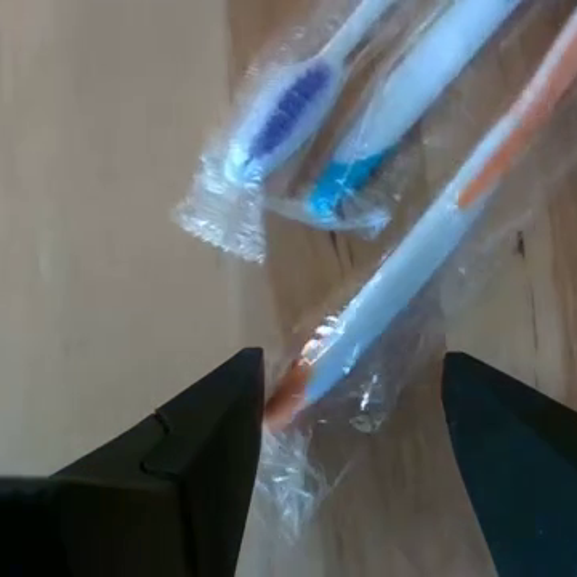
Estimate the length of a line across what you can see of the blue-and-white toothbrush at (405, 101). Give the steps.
Physical size: about 1.1 cm
Endpoints: (383, 83), (421, 115)
Apparent size = sqrt((421 - 383)^2 + (115 - 83)^2) = 50 px
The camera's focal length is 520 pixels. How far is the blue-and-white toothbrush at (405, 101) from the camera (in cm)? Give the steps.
Depth = focal length * physical size / apparent size = 520 * 1.1 / 50 = 11.4 cm
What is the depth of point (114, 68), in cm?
12.6
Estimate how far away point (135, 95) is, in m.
0.124
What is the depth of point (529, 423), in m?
0.073
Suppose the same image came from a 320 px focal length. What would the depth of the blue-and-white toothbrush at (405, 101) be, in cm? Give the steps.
Depth = focal length * physical size / apparent size = 320 * 1.1 / 50 = 7.0 cm
